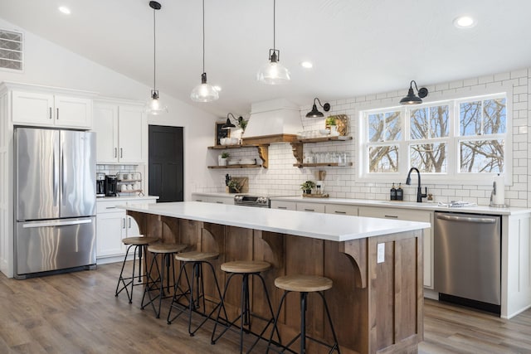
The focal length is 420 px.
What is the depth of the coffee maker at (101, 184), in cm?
651.6
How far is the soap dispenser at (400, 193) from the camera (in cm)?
527.0
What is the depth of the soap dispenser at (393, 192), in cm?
528.9
